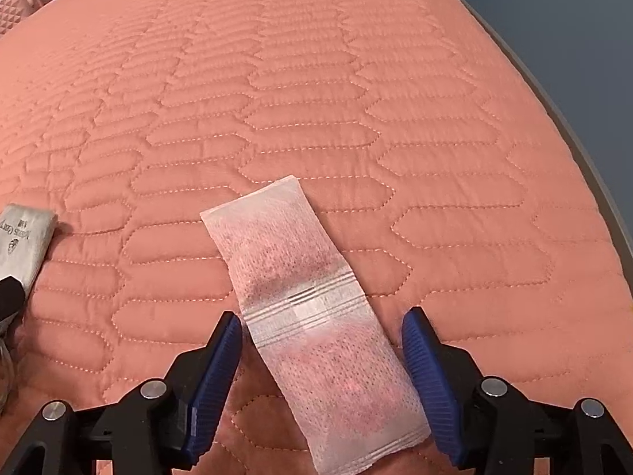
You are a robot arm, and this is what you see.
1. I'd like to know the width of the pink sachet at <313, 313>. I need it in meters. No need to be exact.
0.04
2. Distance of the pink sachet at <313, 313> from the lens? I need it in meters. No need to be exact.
0.11
